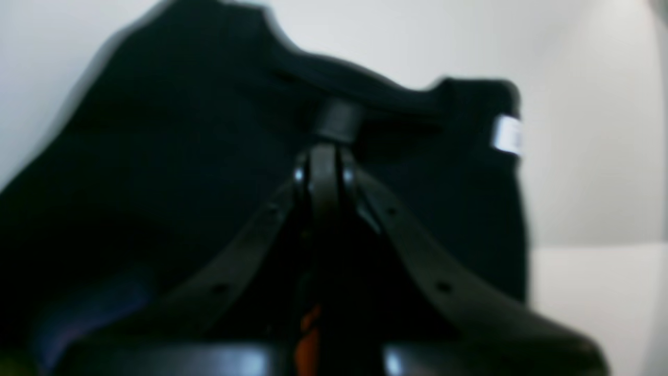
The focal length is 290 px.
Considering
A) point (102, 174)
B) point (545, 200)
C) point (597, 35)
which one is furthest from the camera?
point (597, 35)

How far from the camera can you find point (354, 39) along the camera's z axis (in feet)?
0.75

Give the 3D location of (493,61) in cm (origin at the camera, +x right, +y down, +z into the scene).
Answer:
(14.0, -11.1, 25.0)

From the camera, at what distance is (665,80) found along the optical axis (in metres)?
0.29

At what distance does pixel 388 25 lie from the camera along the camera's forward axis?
238mm

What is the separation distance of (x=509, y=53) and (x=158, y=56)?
28.4 cm

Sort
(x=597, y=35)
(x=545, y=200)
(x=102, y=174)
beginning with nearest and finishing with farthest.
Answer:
1. (x=102, y=174)
2. (x=545, y=200)
3. (x=597, y=35)

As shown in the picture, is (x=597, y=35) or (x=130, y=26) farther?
(x=597, y=35)

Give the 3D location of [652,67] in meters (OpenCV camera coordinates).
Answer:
(0.329, -0.125, 0.289)

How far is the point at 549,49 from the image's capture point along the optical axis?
0.27 metres

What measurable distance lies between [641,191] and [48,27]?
0.48 meters

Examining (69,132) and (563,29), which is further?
(563,29)

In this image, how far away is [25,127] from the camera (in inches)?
6.81

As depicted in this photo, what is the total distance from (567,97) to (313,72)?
0.23 m

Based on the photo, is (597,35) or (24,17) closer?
(24,17)

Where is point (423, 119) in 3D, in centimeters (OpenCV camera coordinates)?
(6.3, -4.9, 20.4)

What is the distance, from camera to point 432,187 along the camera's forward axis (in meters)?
0.20

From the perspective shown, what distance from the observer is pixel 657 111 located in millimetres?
273

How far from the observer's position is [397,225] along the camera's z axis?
0.08 m

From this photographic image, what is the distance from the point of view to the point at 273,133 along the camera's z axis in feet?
0.63

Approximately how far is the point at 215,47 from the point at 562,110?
0.29m

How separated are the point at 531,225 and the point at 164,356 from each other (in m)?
0.24

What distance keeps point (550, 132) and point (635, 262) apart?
0.399ft
